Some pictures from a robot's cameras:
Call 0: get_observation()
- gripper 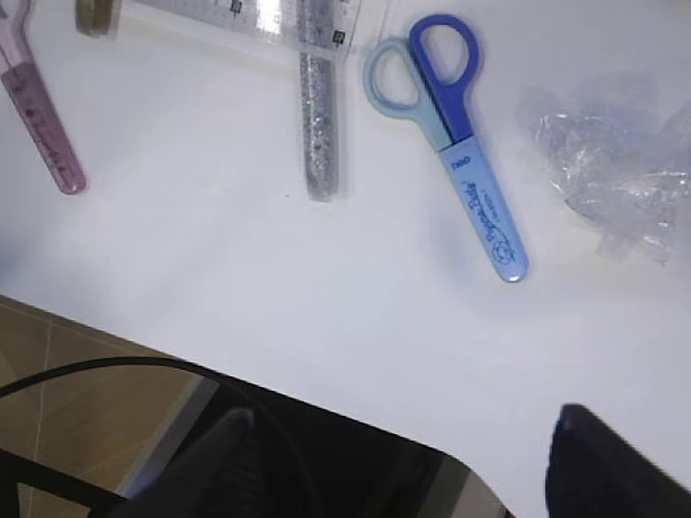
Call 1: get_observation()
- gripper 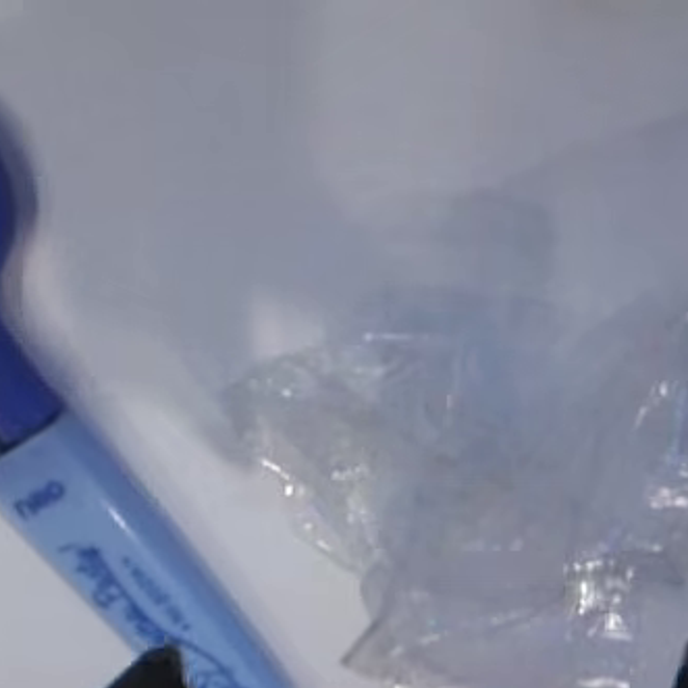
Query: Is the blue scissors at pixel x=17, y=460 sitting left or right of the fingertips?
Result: Confirmed: left.
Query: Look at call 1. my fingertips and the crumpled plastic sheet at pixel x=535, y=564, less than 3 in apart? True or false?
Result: true
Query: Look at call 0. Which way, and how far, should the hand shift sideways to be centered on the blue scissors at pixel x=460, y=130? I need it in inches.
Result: Roughly 1.2 in to the right.
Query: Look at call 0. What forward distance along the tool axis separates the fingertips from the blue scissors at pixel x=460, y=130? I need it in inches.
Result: Looks like 7.5 in.
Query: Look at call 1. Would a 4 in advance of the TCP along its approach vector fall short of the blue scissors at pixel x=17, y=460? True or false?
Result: false
